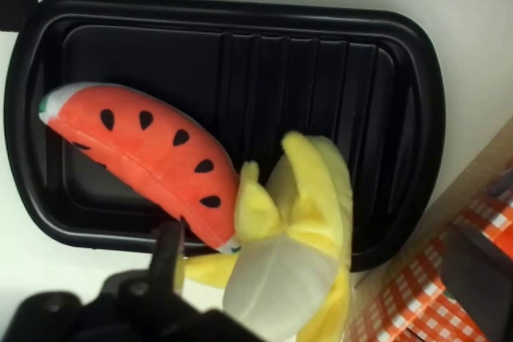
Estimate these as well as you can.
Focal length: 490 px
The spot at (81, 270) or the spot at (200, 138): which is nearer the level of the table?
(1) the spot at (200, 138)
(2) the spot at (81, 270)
2
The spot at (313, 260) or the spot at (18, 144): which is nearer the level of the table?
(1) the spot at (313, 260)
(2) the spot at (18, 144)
2
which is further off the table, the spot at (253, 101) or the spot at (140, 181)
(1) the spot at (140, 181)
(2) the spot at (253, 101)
1
